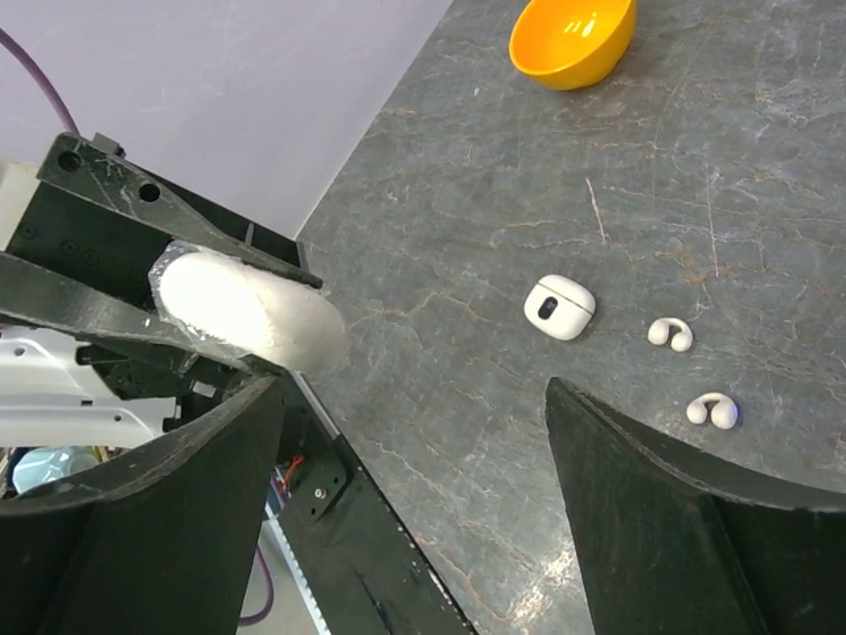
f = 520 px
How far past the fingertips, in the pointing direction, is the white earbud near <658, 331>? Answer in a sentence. The approach-axis offset between the TCP and the white earbud near <658, 331> is 140 mm.
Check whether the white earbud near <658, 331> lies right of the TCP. yes
